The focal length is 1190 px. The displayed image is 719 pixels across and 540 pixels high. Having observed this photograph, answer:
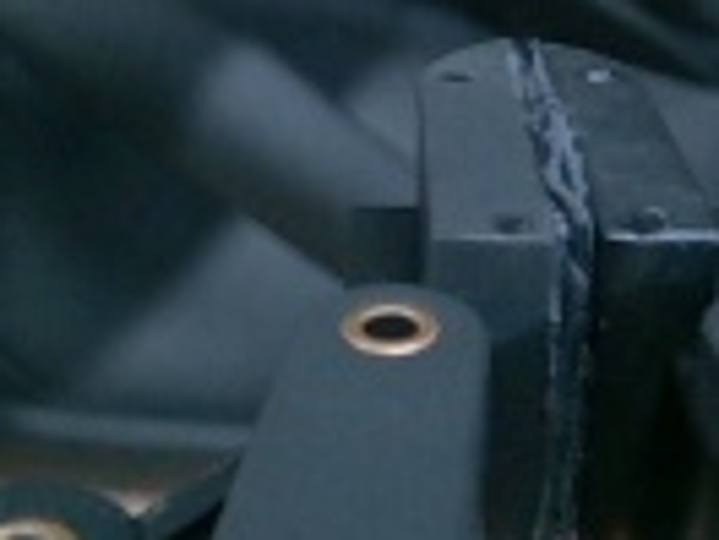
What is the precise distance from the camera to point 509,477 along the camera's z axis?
88mm

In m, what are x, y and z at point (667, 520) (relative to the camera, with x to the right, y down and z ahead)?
(0.023, 0.019, 0.092)

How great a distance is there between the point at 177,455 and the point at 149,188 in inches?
1.99

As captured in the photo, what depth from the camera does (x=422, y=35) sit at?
252 millimetres

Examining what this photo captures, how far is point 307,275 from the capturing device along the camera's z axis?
0.239 meters

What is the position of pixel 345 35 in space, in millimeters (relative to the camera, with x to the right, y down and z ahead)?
(-3, -49, 245)

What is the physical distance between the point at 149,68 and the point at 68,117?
0.041 m

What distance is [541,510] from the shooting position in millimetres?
91

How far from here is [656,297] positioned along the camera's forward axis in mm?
84

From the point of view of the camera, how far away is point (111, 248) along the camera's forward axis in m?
0.219

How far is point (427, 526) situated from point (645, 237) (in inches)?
1.23

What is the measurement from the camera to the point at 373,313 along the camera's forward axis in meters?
0.079

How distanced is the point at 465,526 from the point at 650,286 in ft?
0.096

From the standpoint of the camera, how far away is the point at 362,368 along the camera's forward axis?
0.241 ft

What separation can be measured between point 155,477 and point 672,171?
140 millimetres

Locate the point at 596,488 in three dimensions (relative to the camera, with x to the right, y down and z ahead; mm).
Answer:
(18, 16, 91)

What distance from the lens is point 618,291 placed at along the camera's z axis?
8.4cm
